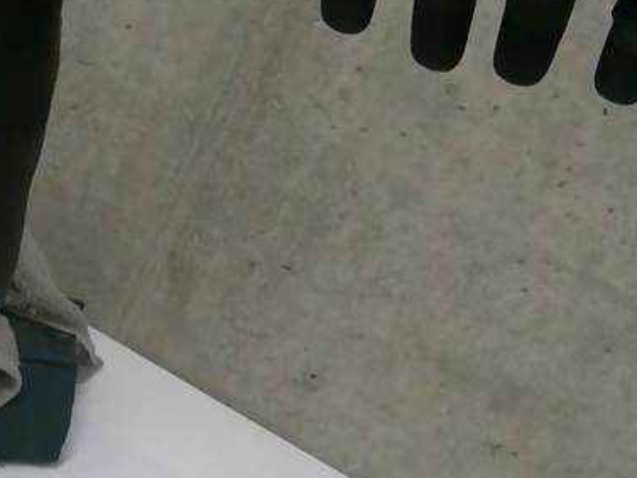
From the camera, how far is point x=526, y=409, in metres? 0.653 m
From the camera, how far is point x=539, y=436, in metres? 0.651 m
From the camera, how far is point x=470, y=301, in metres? 0.661 m
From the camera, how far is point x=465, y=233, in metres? 0.659 m
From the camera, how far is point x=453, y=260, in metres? 0.663 m
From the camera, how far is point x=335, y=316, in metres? 0.693 m
